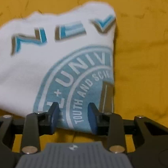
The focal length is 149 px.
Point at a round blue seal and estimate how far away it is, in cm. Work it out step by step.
Location: (75, 80)
Edges: (40, 87), (113, 89)
Apparent span = √((113 − 40)² + (89 − 87)²) = 73 px
True span ≈ 8.8 cm
Depth = focal length × true span ÷ apparent span = 149 × 8.8 ÷ 73 = 18.0 cm
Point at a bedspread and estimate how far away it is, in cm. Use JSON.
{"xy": [165, 57], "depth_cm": 20.7}
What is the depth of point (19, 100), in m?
0.176
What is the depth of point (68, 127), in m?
0.154
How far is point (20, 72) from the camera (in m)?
0.199
